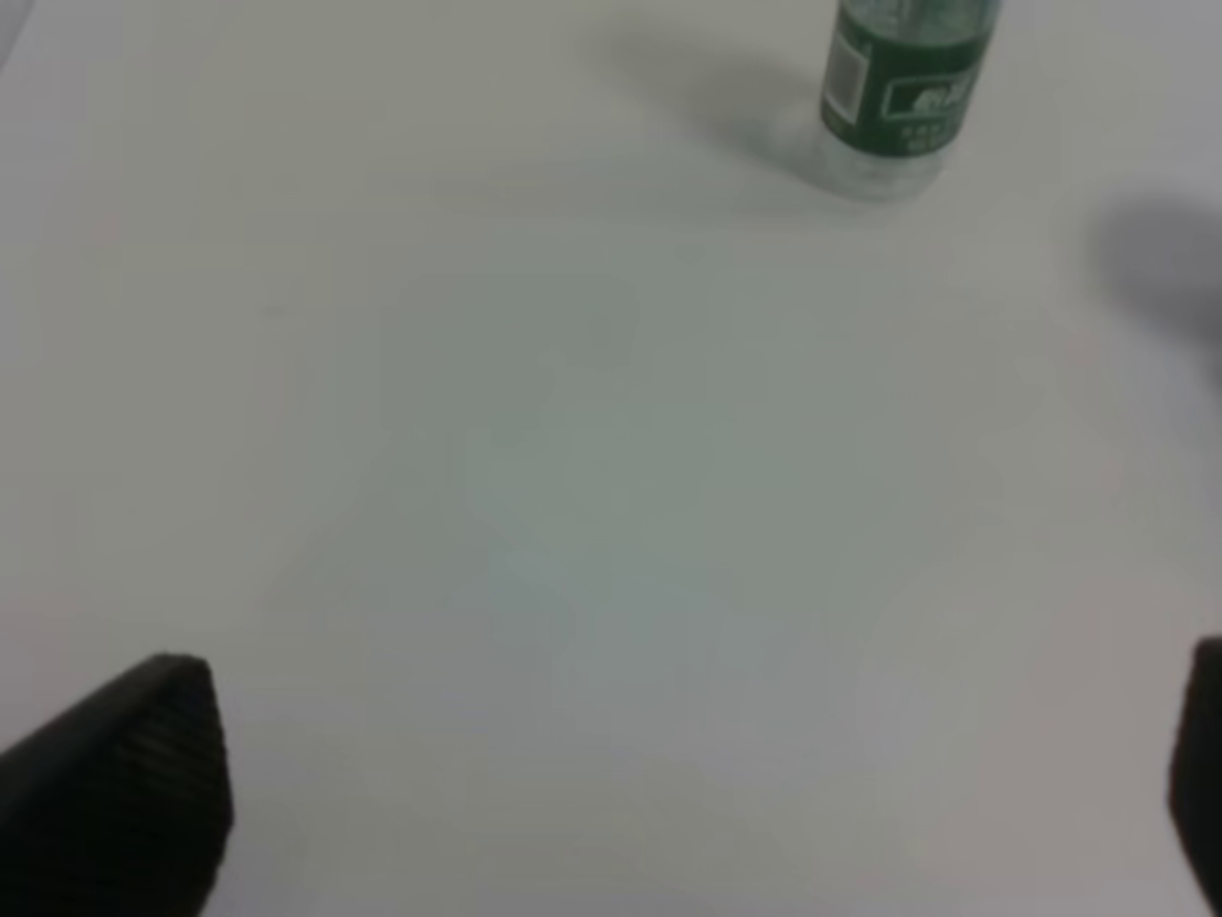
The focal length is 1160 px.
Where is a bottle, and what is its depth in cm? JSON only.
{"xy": [905, 58], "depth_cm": 38.5}
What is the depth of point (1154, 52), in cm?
51.1
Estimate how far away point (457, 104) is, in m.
0.490
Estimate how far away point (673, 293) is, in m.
0.417
